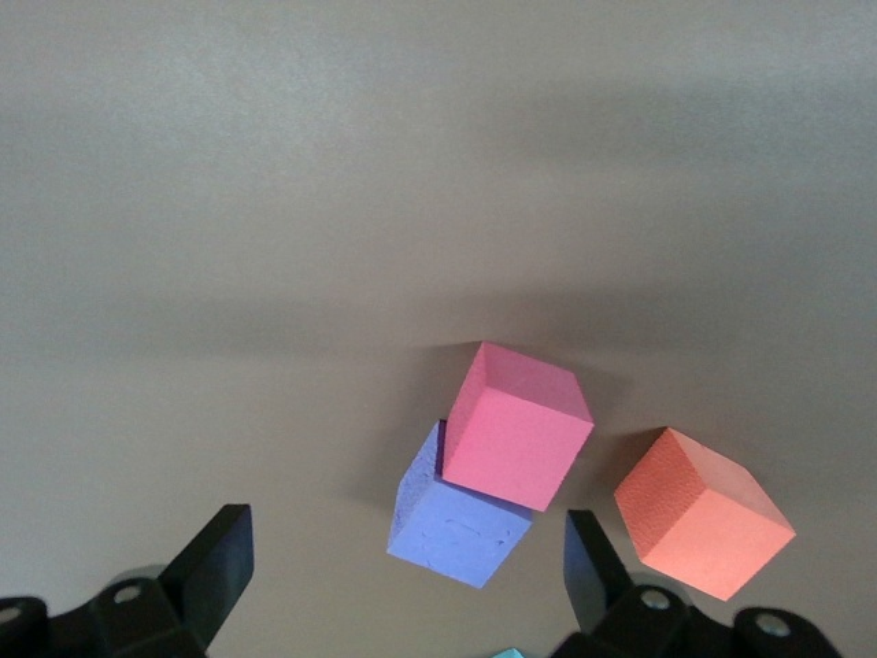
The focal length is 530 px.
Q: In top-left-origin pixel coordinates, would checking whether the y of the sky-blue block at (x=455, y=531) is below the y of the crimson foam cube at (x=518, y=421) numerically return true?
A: No.
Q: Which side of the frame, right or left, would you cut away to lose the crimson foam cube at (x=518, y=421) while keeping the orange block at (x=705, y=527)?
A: Left.
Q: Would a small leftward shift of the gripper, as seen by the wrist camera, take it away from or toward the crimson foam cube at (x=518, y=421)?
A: Away from.
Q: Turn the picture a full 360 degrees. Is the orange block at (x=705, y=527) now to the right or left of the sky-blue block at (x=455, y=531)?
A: Right.
